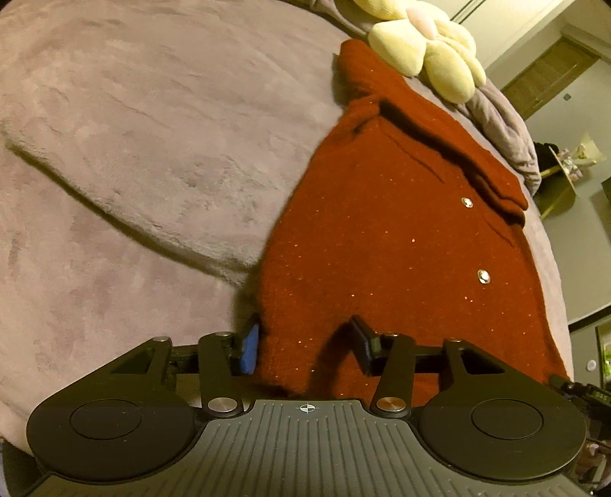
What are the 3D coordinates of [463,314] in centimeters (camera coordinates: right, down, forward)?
(14.1, 5.6, 22.6)

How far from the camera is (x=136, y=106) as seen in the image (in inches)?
6.64

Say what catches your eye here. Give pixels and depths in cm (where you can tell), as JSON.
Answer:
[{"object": "small side table", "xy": [568, 181]}, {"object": "purple blanket", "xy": [126, 226], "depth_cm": 14.5}, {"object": "red knitted cardigan", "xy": [382, 237], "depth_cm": 21.4}]

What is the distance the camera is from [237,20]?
317 millimetres

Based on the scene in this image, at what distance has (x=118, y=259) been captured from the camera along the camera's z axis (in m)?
0.137

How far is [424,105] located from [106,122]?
0.452 m

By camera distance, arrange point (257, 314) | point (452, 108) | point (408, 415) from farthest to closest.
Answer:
1. point (452, 108)
2. point (257, 314)
3. point (408, 415)

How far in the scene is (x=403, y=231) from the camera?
0.755 ft

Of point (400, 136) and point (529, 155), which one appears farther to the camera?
point (529, 155)

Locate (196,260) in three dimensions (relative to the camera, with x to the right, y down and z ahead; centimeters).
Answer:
(-6.5, 0.5, 15.9)

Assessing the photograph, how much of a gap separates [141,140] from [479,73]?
0.883 metres

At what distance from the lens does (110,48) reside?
180 mm

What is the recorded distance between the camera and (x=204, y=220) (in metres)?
0.164

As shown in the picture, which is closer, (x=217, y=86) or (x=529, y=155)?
(x=217, y=86)

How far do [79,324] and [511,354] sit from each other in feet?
1.276

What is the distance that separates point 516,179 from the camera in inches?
18.86

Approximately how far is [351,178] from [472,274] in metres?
0.162

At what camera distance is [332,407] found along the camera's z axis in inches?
2.42
